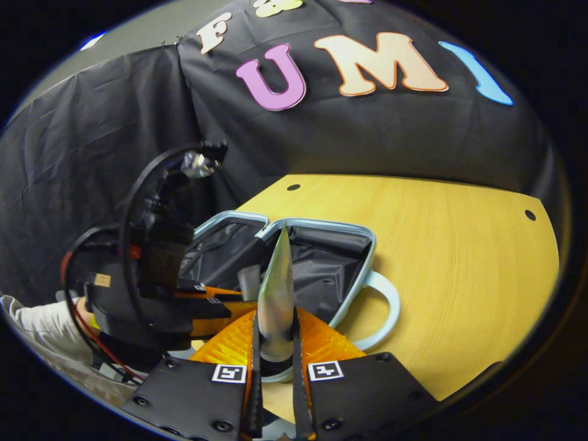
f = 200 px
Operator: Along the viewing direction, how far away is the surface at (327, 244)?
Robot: The camera is 15.3 in from the surface at (327, 244).
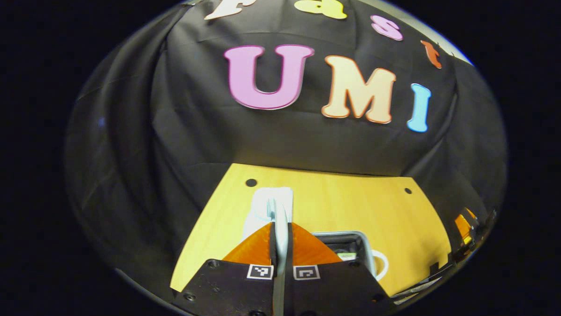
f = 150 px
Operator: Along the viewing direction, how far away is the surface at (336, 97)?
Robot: The camera is 19.8 in from the surface at (336, 97).
